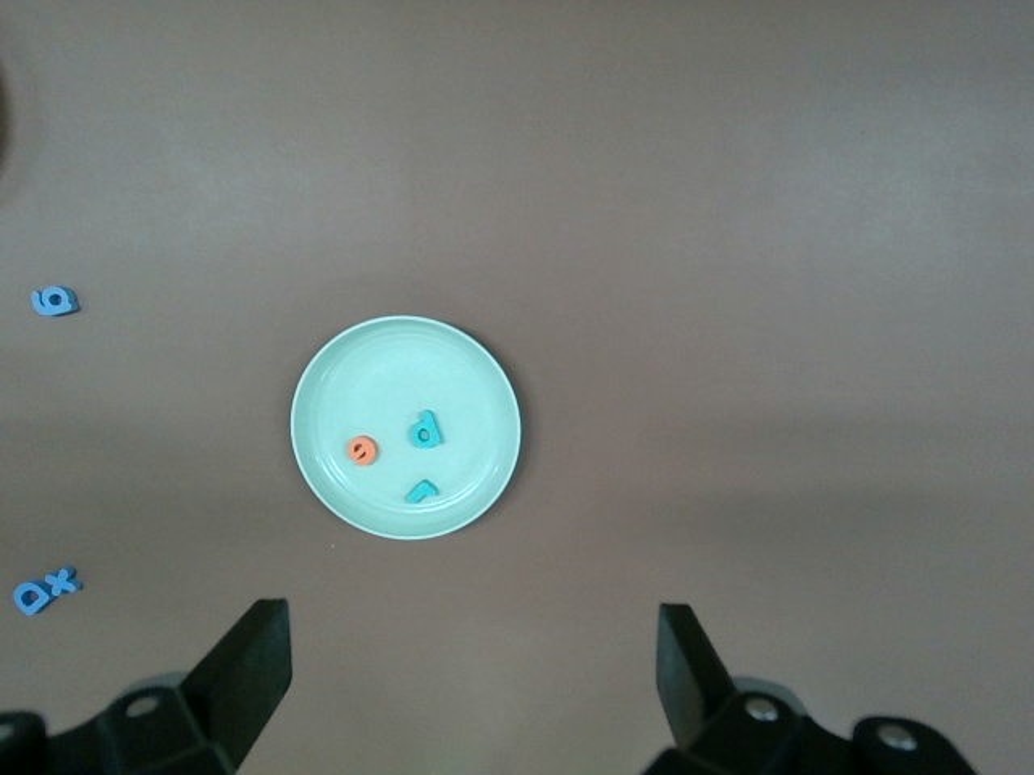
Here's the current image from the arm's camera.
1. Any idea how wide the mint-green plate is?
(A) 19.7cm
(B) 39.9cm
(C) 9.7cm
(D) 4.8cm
(A)
